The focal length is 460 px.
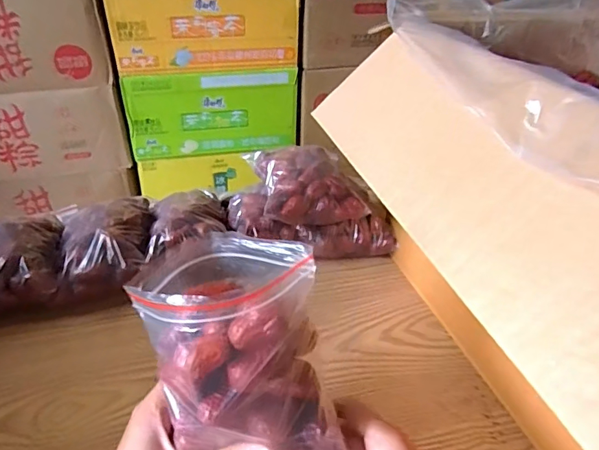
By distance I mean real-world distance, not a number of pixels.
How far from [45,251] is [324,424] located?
1.306 ft

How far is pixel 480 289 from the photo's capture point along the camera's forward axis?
277 mm

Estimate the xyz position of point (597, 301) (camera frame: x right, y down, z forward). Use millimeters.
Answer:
(147, 37, 228)

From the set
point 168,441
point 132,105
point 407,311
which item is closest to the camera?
point 168,441

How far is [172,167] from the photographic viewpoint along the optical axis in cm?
116.0

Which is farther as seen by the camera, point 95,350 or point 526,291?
point 95,350

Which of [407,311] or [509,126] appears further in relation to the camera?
[407,311]

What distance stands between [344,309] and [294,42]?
2.502ft

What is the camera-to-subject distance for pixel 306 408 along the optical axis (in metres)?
0.270

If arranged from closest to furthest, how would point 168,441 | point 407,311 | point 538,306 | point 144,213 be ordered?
point 538,306 < point 168,441 < point 407,311 < point 144,213

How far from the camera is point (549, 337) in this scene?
0.775 ft

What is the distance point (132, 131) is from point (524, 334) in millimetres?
1024

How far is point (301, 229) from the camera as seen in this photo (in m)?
0.575

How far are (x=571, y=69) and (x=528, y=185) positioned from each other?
413 mm

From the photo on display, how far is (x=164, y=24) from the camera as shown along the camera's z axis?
3.245ft

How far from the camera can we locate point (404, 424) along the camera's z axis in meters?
0.405

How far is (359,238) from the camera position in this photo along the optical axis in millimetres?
586

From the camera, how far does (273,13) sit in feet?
3.385

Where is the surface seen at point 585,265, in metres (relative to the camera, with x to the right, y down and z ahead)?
(0.148, 0.021, 0.240)

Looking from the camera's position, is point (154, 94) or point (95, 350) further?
point (154, 94)

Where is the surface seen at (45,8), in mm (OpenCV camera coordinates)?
(-494, -419, 901)

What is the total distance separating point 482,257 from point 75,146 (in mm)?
1019

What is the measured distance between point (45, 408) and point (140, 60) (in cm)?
80.2
